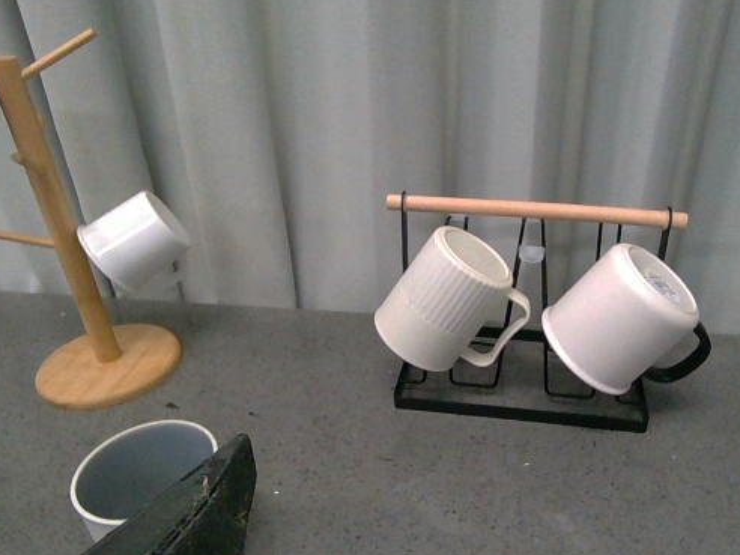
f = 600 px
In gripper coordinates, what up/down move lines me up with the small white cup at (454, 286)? It's 14.0 cm down in the gripper's frame.
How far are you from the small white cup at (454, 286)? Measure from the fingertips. I estimate 36.0 cm.
